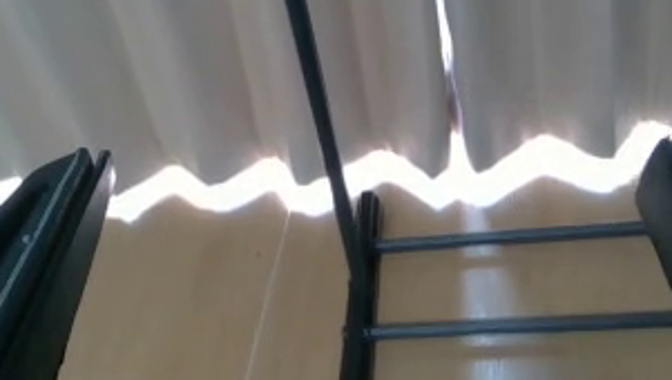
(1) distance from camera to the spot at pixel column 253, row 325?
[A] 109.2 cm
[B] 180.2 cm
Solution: [A]
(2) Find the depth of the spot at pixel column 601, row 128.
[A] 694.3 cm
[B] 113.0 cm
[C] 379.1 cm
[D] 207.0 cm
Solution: [B]
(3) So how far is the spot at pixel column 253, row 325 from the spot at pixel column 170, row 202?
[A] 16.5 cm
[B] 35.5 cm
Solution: [B]
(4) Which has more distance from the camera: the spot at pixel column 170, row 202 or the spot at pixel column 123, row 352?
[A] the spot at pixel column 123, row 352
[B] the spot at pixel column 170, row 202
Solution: [B]
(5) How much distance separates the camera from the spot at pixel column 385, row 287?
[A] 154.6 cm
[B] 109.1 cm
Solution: [B]
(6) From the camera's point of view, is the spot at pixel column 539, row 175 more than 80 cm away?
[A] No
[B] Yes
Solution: [B]
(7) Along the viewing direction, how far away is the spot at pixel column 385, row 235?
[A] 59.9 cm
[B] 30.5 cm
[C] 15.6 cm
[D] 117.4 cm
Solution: [D]
